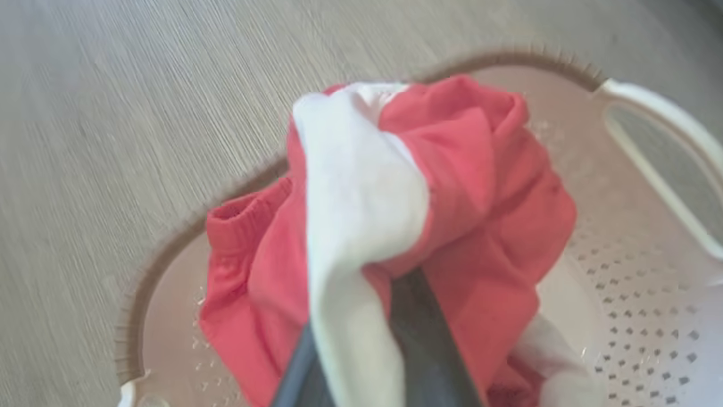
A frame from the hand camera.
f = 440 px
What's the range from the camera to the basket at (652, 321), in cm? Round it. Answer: Approx. 26 centimetres
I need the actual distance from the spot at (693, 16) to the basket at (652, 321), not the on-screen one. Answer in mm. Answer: Approx. 298 millimetres
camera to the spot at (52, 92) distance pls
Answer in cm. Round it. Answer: Approx. 45 centimetres
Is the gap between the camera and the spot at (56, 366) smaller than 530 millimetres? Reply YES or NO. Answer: YES
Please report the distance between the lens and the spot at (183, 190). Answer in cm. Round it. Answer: Approx. 40 centimetres
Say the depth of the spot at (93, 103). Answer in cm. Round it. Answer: Approx. 44 centimetres
